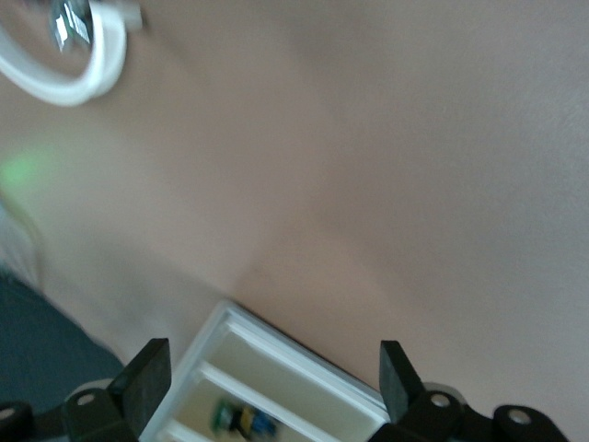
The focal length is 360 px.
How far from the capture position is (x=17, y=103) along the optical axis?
0.378 meters

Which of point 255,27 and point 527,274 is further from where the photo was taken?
point 527,274

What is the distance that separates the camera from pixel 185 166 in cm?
35.0

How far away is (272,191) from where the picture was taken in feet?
1.091

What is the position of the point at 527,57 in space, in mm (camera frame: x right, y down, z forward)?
(135, -98, 207)

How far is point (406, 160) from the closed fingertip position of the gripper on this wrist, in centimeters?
18.0

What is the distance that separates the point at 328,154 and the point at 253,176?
7.7cm

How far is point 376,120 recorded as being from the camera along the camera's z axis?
259 mm

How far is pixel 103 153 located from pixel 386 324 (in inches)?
14.13

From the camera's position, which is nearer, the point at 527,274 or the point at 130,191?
the point at 527,274

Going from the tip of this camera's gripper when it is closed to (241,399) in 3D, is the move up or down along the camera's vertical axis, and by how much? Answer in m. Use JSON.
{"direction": "down", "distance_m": 0.144}

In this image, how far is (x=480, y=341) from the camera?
35.9 centimetres

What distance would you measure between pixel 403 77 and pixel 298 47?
0.075 m

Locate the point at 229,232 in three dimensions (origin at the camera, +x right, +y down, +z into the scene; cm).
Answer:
(-7.4, 0.8, 38.8)

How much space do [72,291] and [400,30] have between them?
655 millimetres

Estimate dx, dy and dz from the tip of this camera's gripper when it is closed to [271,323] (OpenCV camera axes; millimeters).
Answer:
(-23, 67, 304)

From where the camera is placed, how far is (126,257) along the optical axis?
0.491 metres

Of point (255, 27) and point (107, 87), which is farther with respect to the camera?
point (107, 87)

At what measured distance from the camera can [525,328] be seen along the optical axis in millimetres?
329

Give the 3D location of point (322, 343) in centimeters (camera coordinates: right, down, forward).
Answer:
(3.2, 15.1, 45.7)

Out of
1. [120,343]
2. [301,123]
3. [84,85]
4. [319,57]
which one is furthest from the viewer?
[120,343]

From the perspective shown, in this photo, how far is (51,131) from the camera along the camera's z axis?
15.20 inches

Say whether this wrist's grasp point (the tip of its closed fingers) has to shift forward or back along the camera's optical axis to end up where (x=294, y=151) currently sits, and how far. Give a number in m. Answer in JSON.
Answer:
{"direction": "forward", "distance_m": 0.135}

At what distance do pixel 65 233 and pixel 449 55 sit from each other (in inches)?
20.76

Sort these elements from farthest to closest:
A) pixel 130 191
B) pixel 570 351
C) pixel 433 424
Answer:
pixel 130 191 > pixel 570 351 > pixel 433 424

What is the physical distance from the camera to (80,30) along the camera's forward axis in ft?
0.921

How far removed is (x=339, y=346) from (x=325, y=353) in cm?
2.9
